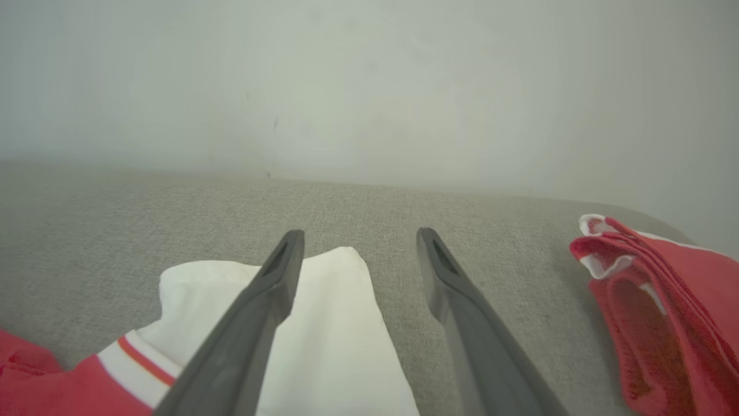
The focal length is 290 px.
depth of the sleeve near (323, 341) 157 mm.
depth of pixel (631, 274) 149 mm.
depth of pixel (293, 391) 137 mm.
